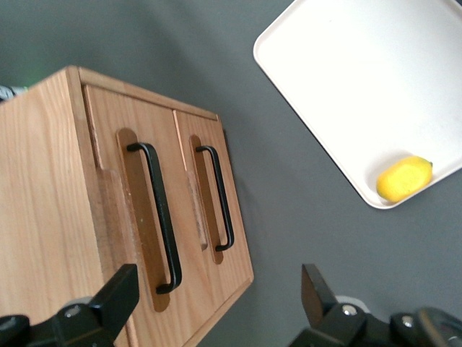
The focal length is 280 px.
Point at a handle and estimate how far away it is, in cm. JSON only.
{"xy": [148, 150], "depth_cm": 30.5}
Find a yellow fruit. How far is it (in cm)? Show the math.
Pixel: (409, 175)
Opposite edges: (395, 163), (413, 192)
Apparent size = √((413 - 395)² + (192 - 163)²) = 34 px
Physical size ≈ 5.0 cm
Distance = focal length × physical size / apparent size = 280 × 5.0 / 34 = 41.2 cm
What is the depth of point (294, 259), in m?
0.53
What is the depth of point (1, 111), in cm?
31.4
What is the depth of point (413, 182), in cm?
40.3
